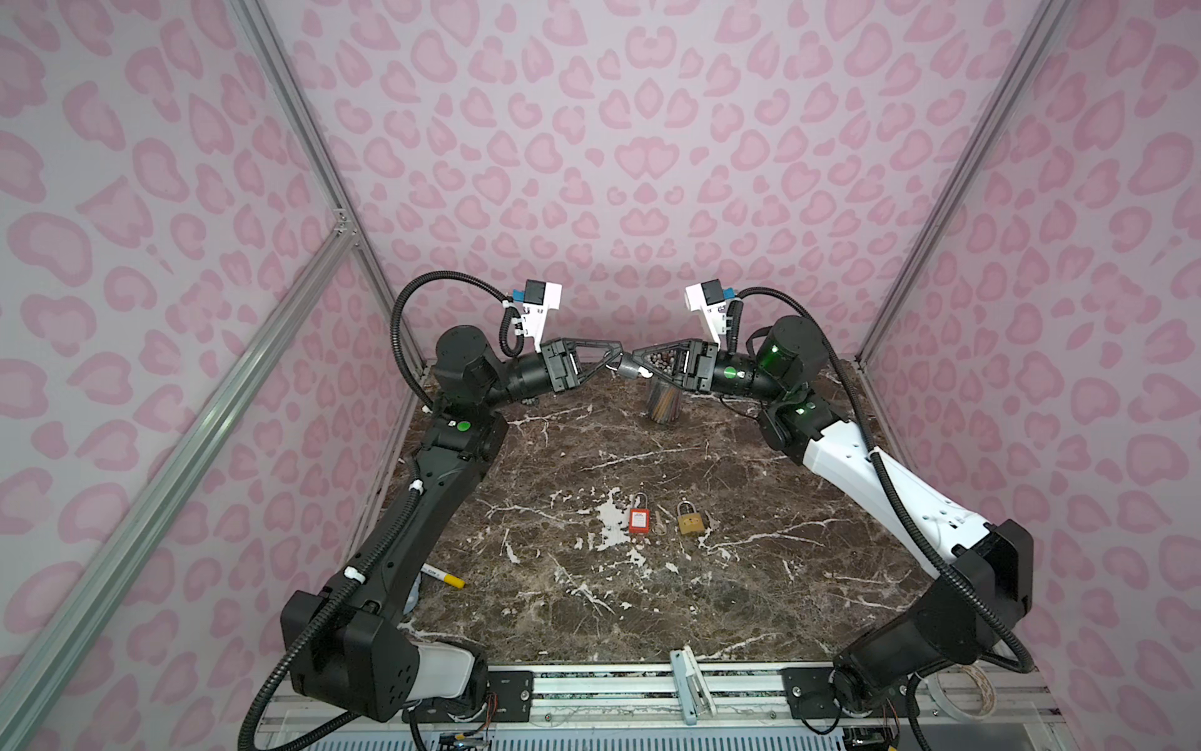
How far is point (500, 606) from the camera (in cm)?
84.3
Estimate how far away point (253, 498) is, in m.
0.728
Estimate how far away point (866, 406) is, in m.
1.136
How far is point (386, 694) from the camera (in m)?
0.422
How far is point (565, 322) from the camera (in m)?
1.177
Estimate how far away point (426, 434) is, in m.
0.542
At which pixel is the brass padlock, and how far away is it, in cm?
(690, 522), 92.9 cm
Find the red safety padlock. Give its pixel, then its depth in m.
(640, 521), 0.925 m
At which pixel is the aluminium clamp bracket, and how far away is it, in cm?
(694, 696), 72.6 cm
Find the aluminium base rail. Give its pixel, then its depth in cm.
(625, 706), 74.4 cm
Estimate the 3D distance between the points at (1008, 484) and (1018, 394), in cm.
16.1
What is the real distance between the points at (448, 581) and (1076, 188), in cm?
120.8
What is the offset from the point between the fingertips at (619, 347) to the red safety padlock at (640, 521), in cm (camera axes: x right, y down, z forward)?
4.3, 30.9, 30.3
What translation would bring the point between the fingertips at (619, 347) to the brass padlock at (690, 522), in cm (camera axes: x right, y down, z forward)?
14.3, 31.2, 30.7
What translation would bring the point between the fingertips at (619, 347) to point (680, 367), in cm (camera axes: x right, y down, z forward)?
7.8, 2.8, -2.7
